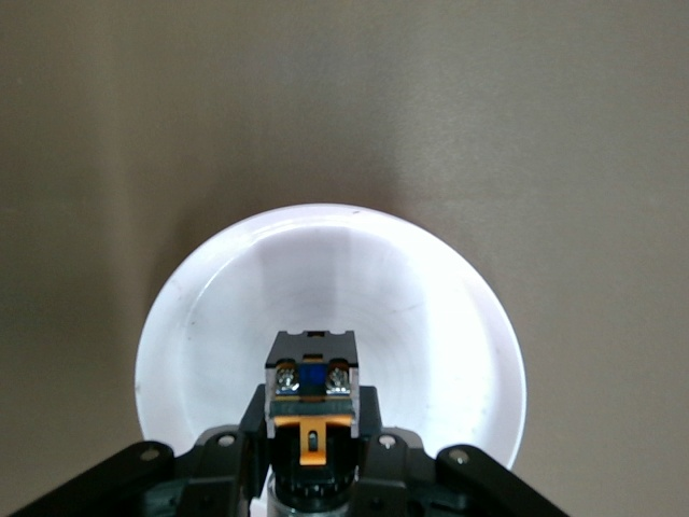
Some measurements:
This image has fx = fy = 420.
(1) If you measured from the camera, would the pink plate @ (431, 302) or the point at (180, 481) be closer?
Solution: The point at (180, 481)
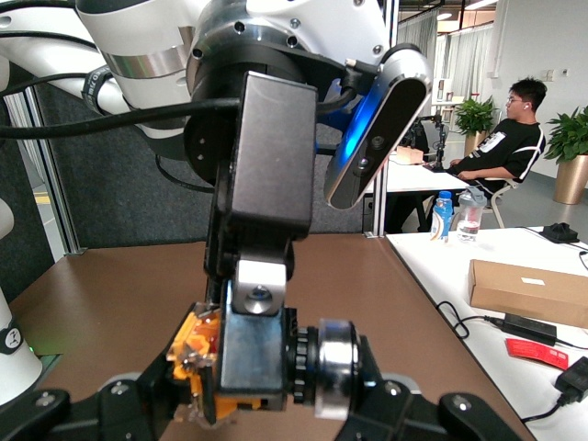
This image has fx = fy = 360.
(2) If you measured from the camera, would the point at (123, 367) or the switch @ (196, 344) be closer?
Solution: The switch @ (196, 344)
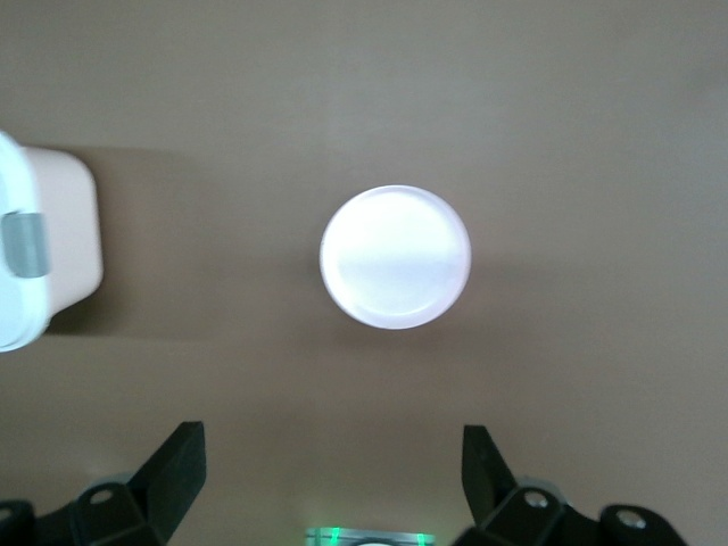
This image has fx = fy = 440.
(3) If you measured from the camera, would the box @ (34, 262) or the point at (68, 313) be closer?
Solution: The box @ (34, 262)
